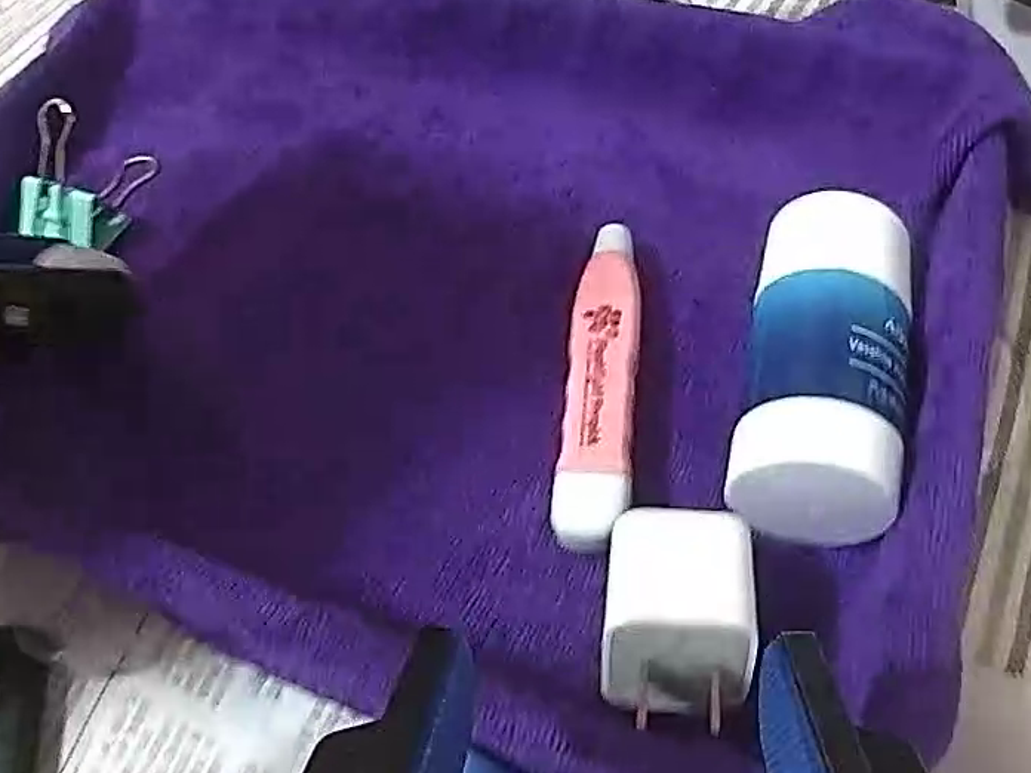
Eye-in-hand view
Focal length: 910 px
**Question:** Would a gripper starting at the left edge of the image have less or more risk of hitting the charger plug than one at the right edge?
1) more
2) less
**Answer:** 2

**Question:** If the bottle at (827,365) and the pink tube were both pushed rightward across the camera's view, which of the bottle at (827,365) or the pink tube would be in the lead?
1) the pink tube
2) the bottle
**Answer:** 2

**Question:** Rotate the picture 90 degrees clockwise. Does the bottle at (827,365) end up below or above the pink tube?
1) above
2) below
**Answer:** 2

